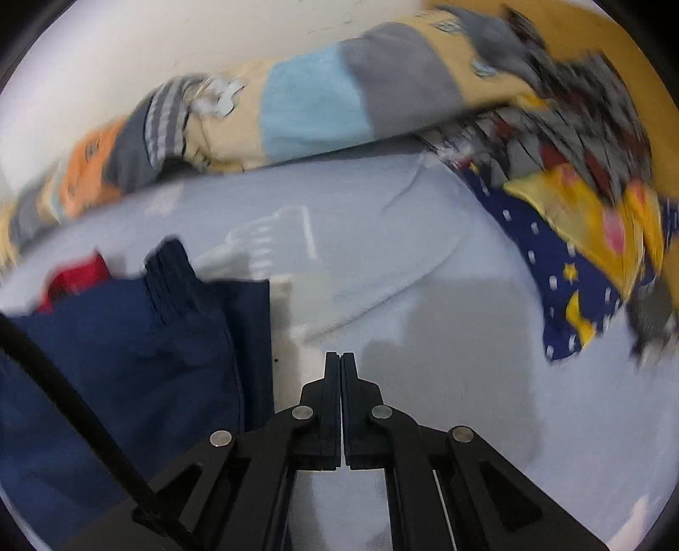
Distance from camera: which is greater, the spot at pixel x=519, y=199 or the spot at pixel x=557, y=298?
=> the spot at pixel x=519, y=199
Give me the range from the camera to the trousers located at x=127, y=339.
=> 147 mm
From this vantage point, how far off is the spot at pixel x=405, y=321?
=> 178 mm
Next: the spot at pixel x=487, y=410 or the spot at pixel x=214, y=458, which is closer to the camera?
=> the spot at pixel x=214, y=458
What depth does the camera see the spot at pixel x=441, y=347 at?
=> 165 mm
